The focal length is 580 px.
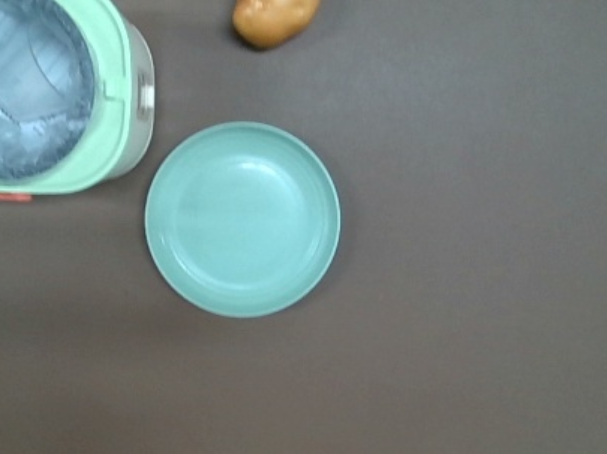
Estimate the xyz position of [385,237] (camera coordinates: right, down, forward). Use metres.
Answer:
(0.085, 0.012, 0.619)

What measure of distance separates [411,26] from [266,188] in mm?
212

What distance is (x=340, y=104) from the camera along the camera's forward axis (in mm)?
598

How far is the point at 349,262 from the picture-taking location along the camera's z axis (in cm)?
62.0

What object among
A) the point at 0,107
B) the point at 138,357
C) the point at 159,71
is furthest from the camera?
the point at 138,357

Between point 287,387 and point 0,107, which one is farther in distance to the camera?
point 287,387

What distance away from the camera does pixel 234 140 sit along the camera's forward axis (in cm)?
58.4

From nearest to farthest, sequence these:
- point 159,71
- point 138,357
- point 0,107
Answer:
point 0,107 → point 159,71 → point 138,357

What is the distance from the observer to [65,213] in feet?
1.95

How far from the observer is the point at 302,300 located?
62.3 cm

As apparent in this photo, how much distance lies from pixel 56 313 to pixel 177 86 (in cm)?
28.0

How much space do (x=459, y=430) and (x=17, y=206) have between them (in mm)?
546

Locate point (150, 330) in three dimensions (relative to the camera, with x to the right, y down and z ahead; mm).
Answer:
(-168, 114, 618)

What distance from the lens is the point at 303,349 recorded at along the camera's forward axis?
24.84 inches

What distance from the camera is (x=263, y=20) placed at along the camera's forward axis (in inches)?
21.00

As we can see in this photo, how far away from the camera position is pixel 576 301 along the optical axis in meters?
0.64

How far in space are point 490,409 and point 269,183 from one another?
352 millimetres

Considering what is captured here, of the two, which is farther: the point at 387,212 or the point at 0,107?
the point at 387,212

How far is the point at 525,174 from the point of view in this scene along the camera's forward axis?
2.029 feet

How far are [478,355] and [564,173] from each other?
0.689 ft

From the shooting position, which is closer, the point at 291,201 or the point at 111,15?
the point at 111,15

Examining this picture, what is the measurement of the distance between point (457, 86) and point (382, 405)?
0.35 m

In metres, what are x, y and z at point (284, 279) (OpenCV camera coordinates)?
(-0.021, 0.056, 0.609)
